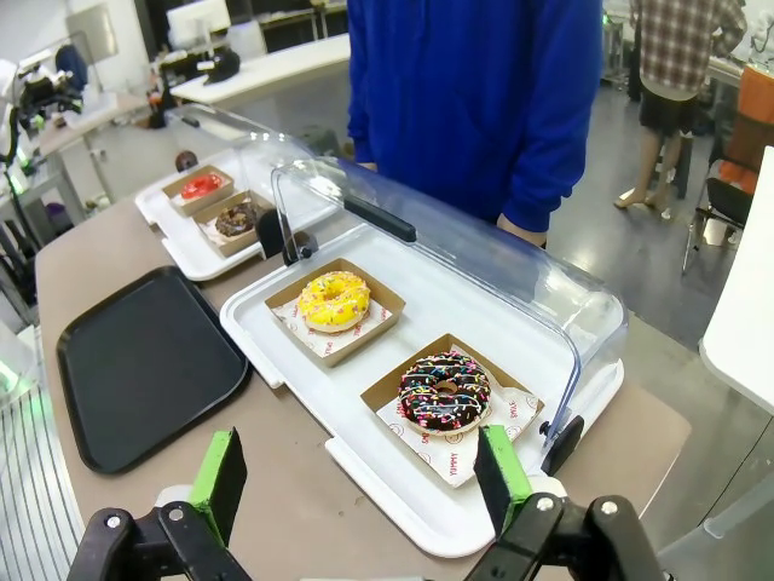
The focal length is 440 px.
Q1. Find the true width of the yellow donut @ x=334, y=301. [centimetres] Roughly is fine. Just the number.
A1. 9

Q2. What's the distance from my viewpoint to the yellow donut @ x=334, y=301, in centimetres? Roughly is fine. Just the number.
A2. 54

